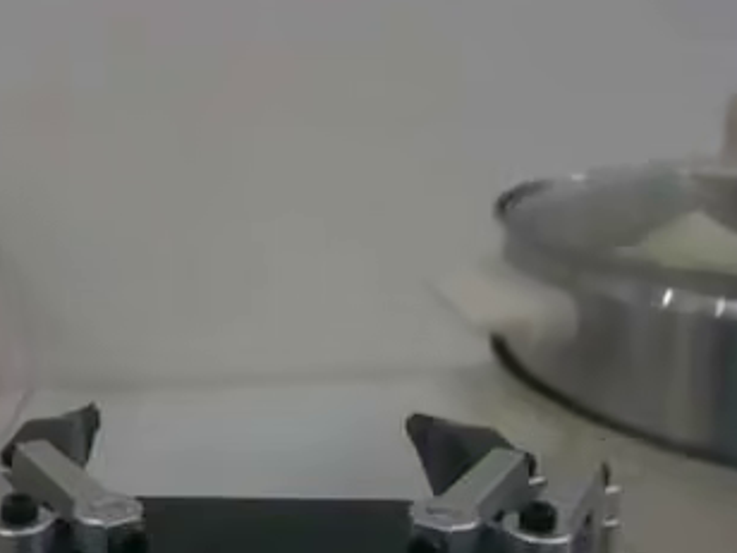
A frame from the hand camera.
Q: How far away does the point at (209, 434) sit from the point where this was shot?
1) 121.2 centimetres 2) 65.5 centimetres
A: 2
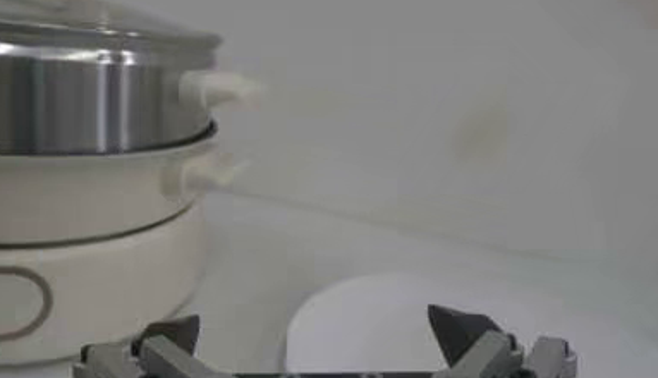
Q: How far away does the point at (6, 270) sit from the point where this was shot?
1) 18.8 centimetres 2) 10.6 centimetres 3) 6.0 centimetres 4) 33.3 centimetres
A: 4
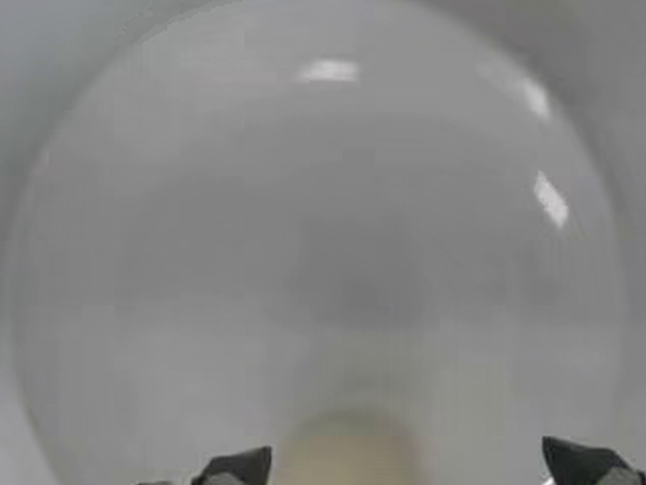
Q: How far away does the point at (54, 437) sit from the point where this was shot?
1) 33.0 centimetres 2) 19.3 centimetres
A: 1
